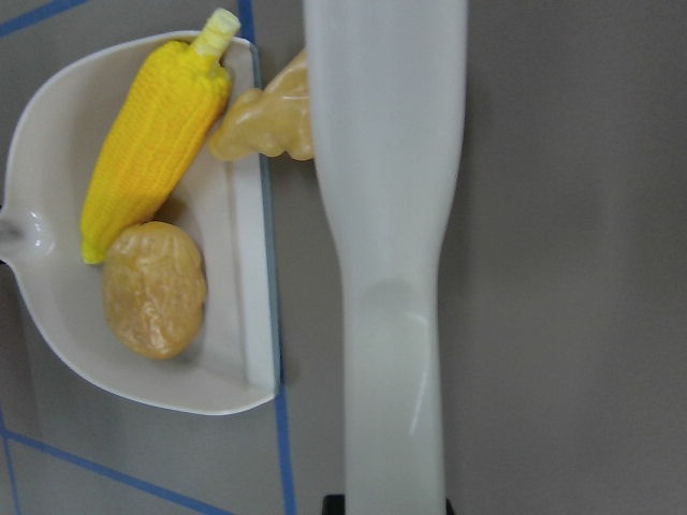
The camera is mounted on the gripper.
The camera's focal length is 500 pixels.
Does the camera see the spot at pixel (202, 275) at a greater distance than the spot at pixel (383, 401)? Write 1 for yes and 0 for no.
=> 1
The spot at pixel (409, 112) closer than the spot at pixel (600, 432)? Write 1 for yes and 0 for no.
=> 1
Is the spot at pixel (555, 91) in front of the spot at pixel (171, 500), as seen from the camera? Write 1 for yes and 0 for no.
=> 1
How far does the spot at pixel (374, 245) lie from the point of view of this shot? I need it in cm.
=> 13
Length of the straight line joining the spot at pixel (383, 401) and the spot at pixel (171, 500)? I need it in cm.
=> 37
